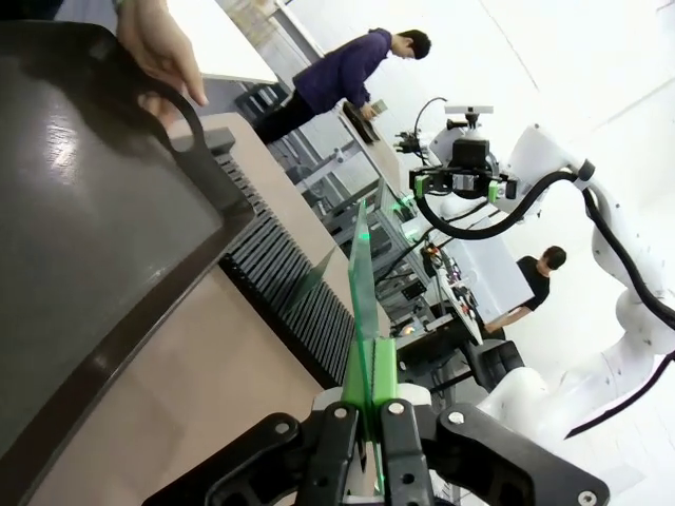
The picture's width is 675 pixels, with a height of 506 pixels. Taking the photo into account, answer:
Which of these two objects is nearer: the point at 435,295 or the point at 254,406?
the point at 254,406

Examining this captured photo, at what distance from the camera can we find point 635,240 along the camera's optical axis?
54.7 cm

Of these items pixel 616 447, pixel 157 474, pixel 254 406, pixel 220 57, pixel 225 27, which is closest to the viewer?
pixel 157 474

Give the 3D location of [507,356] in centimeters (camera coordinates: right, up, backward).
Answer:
(148.2, -85.2, -303.5)

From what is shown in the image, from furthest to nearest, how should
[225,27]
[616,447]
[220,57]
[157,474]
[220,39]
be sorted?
[616,447] > [225,27] > [220,39] > [220,57] > [157,474]

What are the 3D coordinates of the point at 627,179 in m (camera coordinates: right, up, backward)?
(2.968, 0.811, -3.071)

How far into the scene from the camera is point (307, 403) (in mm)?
478

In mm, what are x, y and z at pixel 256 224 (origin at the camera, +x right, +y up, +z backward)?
(-121, 52, -566)

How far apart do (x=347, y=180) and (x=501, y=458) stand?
3712mm

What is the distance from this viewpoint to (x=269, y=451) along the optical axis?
99 mm

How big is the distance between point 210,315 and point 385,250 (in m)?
2.202

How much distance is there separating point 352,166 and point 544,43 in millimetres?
2255

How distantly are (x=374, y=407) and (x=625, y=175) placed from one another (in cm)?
425.1

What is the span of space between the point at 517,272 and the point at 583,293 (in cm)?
162.5

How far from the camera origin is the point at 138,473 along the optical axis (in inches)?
9.38

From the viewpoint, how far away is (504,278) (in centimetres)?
228.8

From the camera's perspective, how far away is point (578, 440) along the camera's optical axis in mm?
2510

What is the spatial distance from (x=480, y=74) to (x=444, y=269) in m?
1.892

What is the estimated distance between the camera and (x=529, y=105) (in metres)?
3.074

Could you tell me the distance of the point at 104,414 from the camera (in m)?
0.243

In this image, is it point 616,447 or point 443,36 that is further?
point 443,36

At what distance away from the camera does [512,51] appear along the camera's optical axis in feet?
9.522

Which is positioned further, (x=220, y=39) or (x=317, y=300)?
(x=220, y=39)
